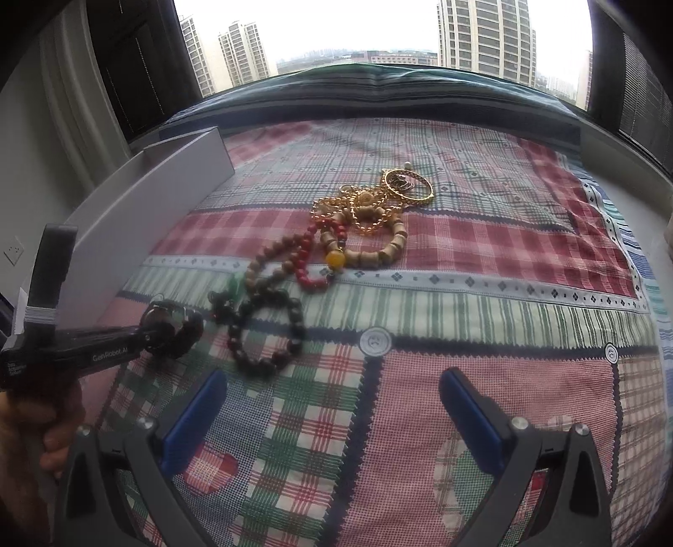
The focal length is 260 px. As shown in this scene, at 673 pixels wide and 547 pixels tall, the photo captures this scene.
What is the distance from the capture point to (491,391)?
0.144 meters

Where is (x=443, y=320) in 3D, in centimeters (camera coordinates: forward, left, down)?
(18.4, -8.5, 2.2)

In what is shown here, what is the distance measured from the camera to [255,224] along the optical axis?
293 millimetres

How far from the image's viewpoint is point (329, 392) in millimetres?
165

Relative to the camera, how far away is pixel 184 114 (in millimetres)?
543

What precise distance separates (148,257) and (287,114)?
44.4 cm

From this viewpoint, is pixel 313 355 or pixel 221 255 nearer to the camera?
pixel 313 355

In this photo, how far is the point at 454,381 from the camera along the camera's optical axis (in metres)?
0.099

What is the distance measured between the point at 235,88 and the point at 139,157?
347mm

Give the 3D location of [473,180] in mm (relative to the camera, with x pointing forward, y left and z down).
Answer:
(292, -194, -151)

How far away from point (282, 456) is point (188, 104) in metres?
0.972

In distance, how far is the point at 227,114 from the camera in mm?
518

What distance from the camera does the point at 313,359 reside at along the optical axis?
182 mm

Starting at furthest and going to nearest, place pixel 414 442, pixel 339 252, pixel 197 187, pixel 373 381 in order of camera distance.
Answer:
pixel 197 187 > pixel 339 252 > pixel 373 381 > pixel 414 442

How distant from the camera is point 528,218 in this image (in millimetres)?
238

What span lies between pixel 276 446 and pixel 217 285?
0.541 ft

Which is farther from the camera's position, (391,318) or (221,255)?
(221,255)
